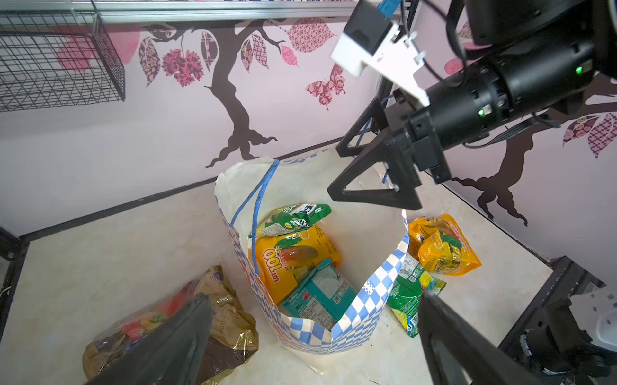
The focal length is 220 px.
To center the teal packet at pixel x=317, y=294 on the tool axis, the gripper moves 1.4 cm right and 30.4 cm down.
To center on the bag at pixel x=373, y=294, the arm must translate right.
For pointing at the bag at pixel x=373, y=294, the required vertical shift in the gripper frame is down.
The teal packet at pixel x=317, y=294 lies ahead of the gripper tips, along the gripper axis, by 24.1 cm.
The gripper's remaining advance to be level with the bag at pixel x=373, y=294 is 9.8 cm.
